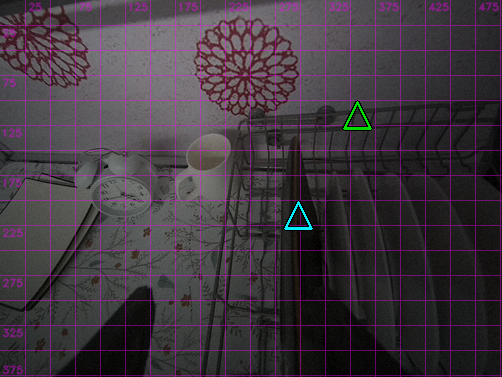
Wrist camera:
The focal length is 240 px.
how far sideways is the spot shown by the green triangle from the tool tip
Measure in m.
Right by 0.210 m.
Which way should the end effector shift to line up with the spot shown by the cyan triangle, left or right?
Right.
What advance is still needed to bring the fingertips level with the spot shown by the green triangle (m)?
0.347 m.
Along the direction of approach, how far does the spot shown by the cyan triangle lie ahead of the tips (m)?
0.096 m.
